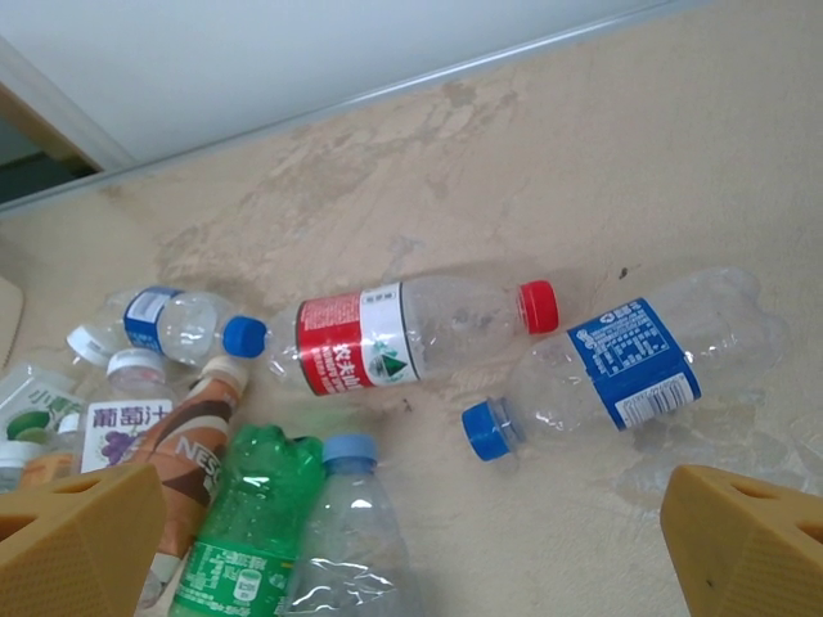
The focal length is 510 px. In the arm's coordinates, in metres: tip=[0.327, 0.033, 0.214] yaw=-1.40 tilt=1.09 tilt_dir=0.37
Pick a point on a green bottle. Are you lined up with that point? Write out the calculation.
Green bottle: pixel (244, 553)
Going straight down, the gripper lands at: (555, 583)
Gap right in the image ≈ -0.148 m
Gap up in the image ≈ 0.012 m
Image right, in the arm's axes = (cos(yaw), sin(yaw)) = (cos(-1.40), sin(-1.40)) = (0.170, -0.985)
Image up, in the arm's axes = (-sin(yaw), cos(yaw)) = (0.985, 0.170)
Move = gap right × image right + gap up × image up = -0.148 × (0.170, -0.985) + 0.012 × (0.985, 0.170) = (-0.013, 0.148) m
Target = tip + move = (0.327, 0.033) + (-0.013, 0.148) = (0.314, 0.181) m
Distance to move = √((-0.013)² + 0.148²) = 0.149 m
Lined up (within 0.02 m)? 0.149 ≥ 0.02, so no
